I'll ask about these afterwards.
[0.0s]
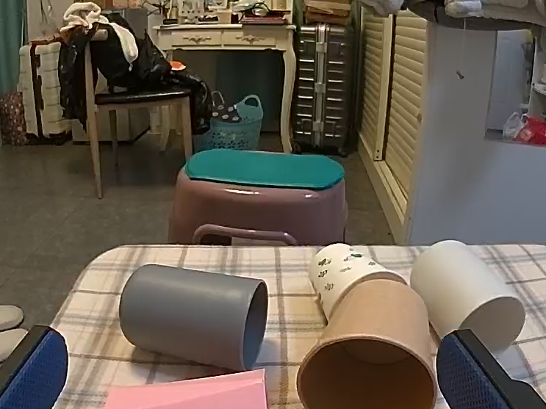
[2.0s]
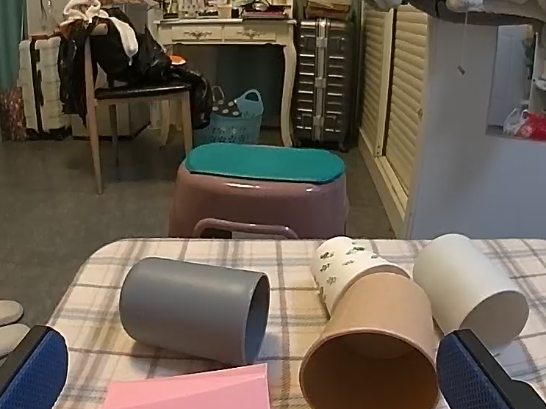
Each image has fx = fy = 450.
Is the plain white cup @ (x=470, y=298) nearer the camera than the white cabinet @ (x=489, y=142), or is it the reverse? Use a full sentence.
In the depth comparison of the plain white cup @ (x=470, y=298) and the white cabinet @ (x=489, y=142), the closer one is the plain white cup.
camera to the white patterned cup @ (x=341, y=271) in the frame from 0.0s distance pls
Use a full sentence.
The z-distance from the camera to the white patterned cup @ (x=341, y=271) in the frame from 0.0s is 35.8 centimetres.
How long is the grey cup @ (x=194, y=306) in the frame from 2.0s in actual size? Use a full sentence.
At full length, the grey cup @ (x=194, y=306) in the frame from 2.0s measures close to 11.7 centimetres.
